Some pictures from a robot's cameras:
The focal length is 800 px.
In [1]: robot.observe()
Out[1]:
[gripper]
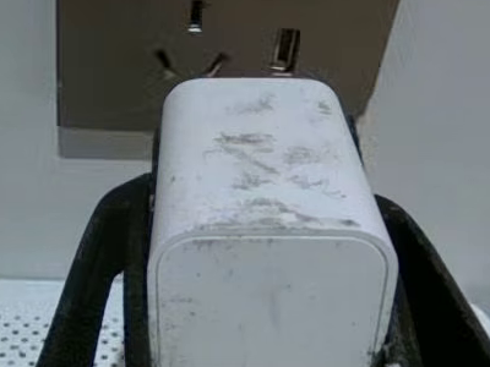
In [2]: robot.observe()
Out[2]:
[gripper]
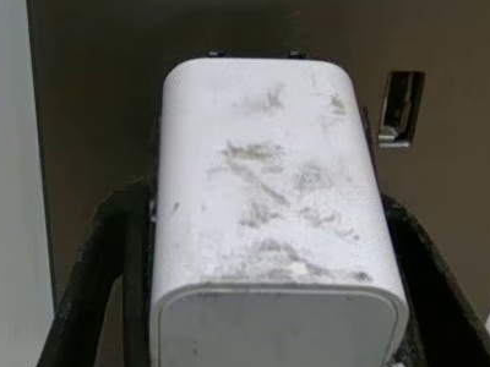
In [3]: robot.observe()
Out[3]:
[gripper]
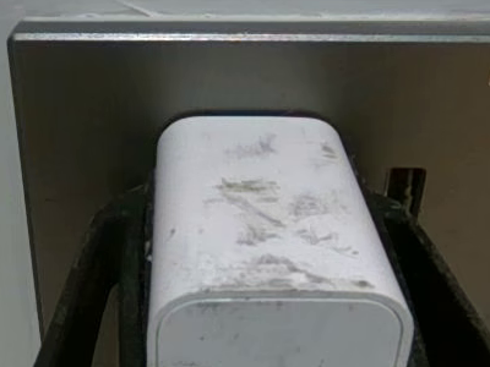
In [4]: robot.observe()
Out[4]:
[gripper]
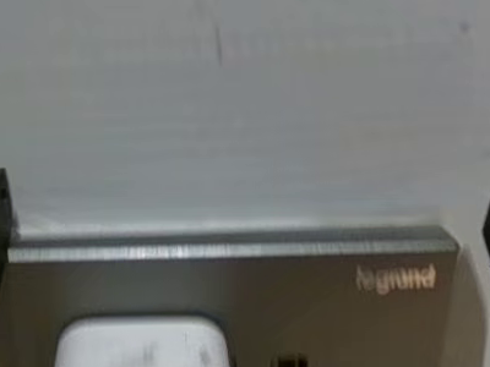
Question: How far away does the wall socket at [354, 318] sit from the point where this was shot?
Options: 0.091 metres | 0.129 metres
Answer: 0.129 metres

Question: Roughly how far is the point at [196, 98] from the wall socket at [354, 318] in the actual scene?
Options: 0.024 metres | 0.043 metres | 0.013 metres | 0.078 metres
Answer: 0.043 metres

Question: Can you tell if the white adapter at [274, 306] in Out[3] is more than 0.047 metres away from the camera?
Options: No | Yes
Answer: Yes

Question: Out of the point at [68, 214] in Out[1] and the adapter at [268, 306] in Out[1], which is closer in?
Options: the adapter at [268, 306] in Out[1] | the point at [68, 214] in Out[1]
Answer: the adapter at [268, 306] in Out[1]

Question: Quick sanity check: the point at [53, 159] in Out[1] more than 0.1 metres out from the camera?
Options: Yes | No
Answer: Yes

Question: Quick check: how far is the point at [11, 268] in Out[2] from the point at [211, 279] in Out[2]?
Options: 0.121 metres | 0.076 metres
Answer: 0.076 metres

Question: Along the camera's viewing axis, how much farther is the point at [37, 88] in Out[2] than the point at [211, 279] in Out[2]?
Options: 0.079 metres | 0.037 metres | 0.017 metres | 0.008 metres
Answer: 0.037 metres

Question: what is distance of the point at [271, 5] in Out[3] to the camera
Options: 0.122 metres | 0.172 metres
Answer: 0.122 metres

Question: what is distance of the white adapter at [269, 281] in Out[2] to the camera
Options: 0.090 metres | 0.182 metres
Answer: 0.090 metres

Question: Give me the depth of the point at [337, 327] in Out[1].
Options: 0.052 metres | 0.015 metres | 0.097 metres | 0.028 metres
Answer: 0.097 metres

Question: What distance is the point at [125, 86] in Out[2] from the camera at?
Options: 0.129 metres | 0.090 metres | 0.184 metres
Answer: 0.129 metres

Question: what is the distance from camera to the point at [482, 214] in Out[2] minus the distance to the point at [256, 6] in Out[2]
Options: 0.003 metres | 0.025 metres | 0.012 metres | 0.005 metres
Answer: 0.025 metres

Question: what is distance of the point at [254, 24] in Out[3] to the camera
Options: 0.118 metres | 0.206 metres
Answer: 0.118 metres

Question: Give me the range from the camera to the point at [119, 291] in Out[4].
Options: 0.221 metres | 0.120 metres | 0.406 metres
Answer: 0.120 metres

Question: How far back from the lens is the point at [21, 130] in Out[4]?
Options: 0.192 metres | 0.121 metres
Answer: 0.121 metres

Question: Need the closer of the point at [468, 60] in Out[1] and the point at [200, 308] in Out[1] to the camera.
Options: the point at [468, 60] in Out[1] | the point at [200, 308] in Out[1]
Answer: the point at [200, 308] in Out[1]

